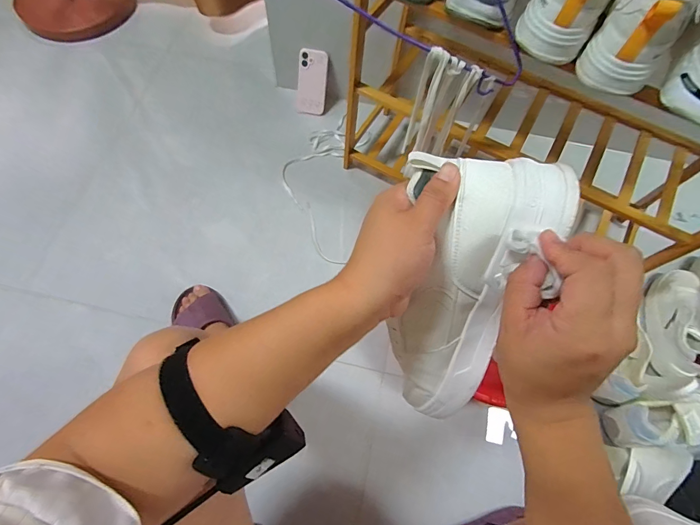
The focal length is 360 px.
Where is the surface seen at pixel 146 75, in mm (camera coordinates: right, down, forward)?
(-614, -563, 1084)

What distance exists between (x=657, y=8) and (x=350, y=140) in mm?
580

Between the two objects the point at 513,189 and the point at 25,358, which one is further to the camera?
the point at 25,358

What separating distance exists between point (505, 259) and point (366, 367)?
532 mm

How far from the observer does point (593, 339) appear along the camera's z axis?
189 millimetres

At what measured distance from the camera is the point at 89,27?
46.10 inches

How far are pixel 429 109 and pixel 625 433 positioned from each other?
69.4 cm

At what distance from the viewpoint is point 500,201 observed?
243mm

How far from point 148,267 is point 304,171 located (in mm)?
457

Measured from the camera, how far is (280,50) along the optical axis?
963 millimetres

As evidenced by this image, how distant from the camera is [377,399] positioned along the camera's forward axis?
0.725m

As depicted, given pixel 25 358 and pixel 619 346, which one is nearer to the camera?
pixel 619 346

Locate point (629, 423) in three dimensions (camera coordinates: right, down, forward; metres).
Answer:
(0.518, 0.301, 0.662)

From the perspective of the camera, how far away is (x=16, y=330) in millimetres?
774

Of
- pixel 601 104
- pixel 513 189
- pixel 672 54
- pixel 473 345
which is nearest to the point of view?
pixel 513 189

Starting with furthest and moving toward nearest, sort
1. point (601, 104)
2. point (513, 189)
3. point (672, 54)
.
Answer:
point (601, 104), point (672, 54), point (513, 189)

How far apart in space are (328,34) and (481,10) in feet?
1.682

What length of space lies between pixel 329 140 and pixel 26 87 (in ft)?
2.922

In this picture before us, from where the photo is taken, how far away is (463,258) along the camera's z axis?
0.258 metres

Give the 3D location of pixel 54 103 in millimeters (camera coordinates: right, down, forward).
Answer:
(-827, -444, 996)

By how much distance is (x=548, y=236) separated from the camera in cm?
22.4

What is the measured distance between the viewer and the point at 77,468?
195 mm

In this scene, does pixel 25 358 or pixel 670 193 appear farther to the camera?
pixel 25 358
